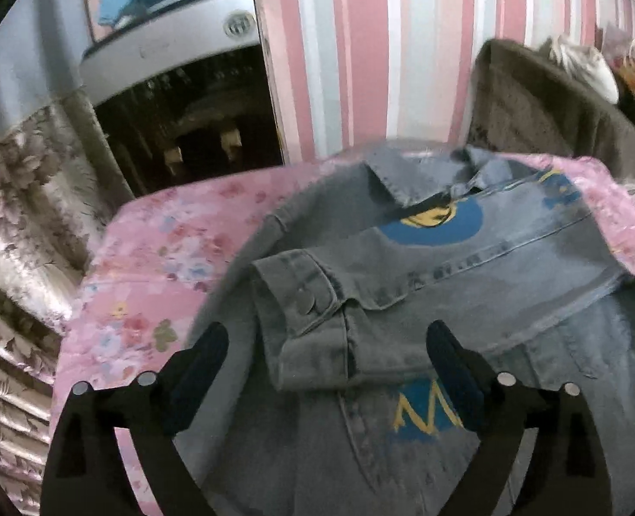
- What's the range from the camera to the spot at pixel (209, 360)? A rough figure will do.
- 9 cm.
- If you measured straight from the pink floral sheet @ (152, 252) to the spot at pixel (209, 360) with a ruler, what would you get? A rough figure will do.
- 24 cm.
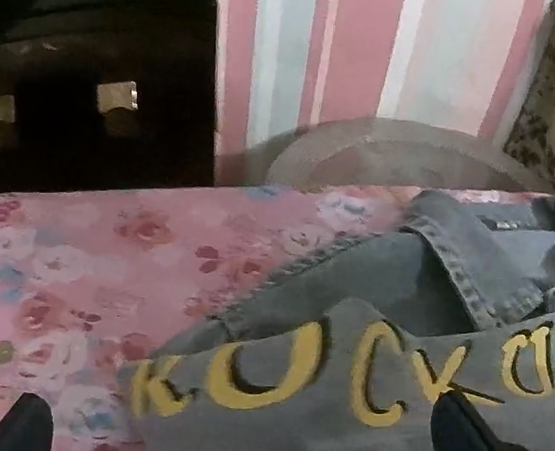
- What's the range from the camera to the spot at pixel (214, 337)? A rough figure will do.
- 23 cm.
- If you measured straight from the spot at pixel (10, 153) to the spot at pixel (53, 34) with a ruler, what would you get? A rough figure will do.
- 17 cm.
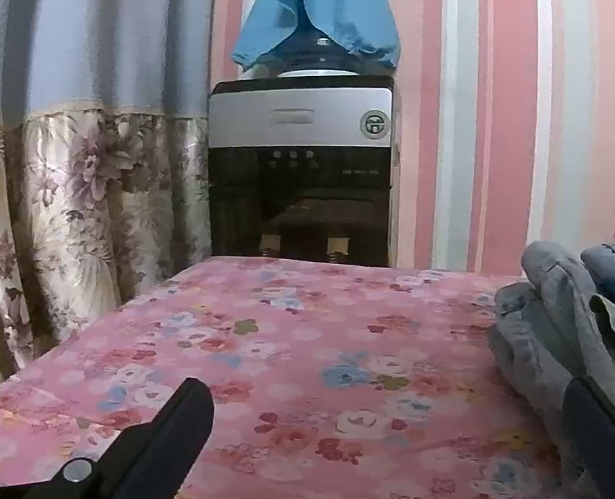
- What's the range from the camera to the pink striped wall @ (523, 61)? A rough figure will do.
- 86 cm.
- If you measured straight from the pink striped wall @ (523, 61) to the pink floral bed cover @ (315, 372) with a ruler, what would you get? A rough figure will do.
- 91 cm.
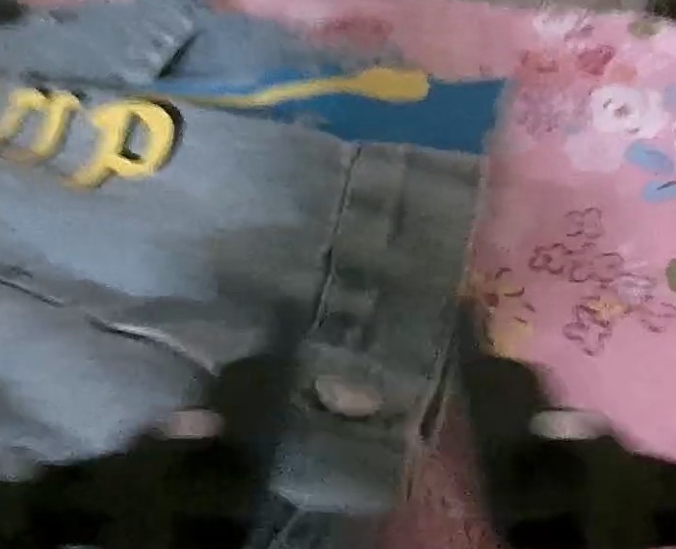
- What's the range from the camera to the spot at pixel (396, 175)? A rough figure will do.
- 16 cm.
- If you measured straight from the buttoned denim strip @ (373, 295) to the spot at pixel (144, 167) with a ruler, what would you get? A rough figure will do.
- 9 cm.
